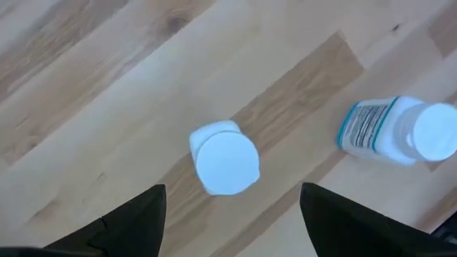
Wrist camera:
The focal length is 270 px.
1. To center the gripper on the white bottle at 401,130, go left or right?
right
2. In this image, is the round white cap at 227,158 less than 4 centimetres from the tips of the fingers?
No
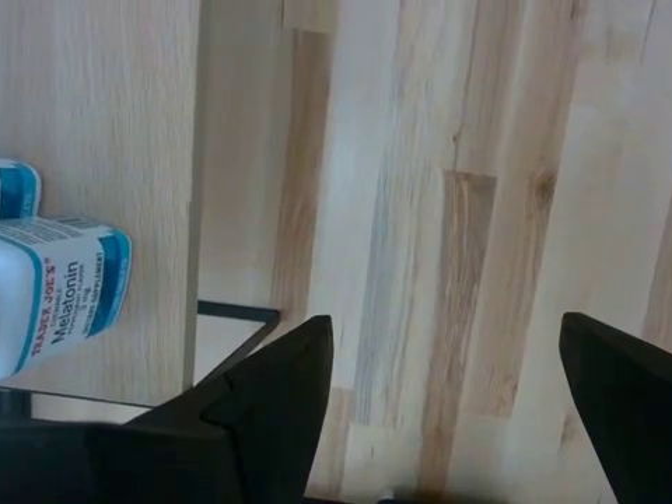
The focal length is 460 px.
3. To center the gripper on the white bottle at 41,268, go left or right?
left
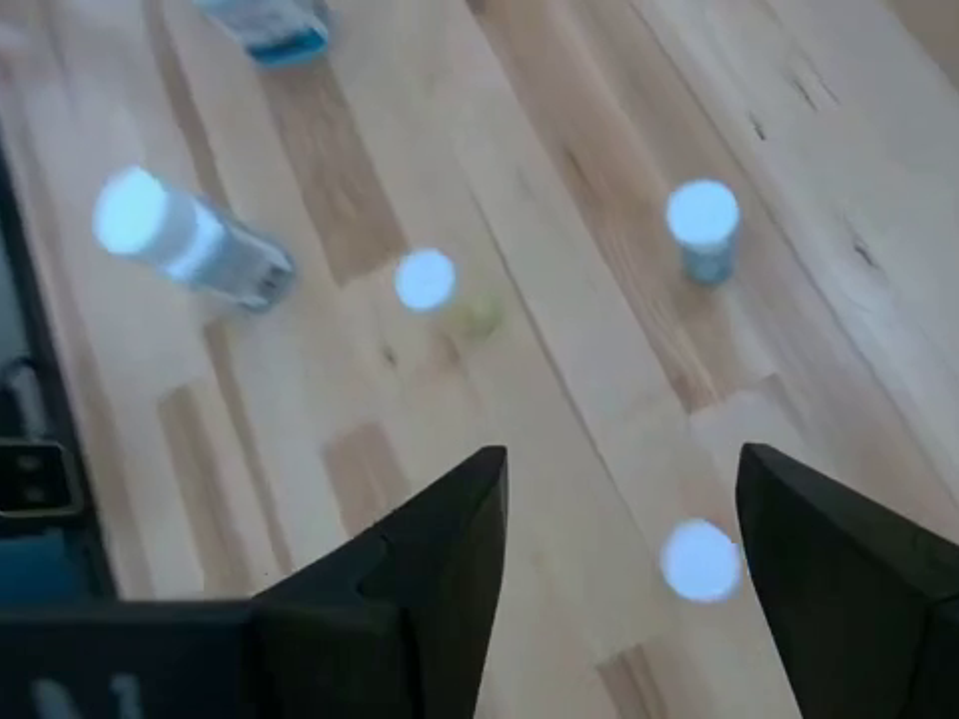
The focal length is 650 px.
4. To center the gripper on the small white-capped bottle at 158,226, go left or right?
left
